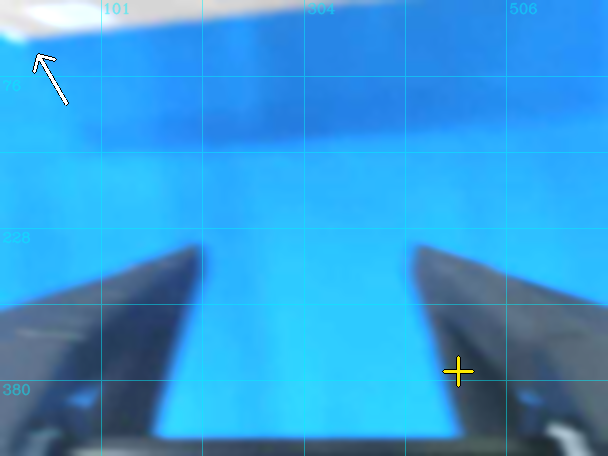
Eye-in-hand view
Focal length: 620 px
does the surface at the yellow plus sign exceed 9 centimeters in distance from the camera yep
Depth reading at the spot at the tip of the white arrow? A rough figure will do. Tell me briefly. Around 25 centimeters.
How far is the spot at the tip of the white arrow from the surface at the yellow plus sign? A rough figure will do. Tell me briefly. I get 21 centimeters.
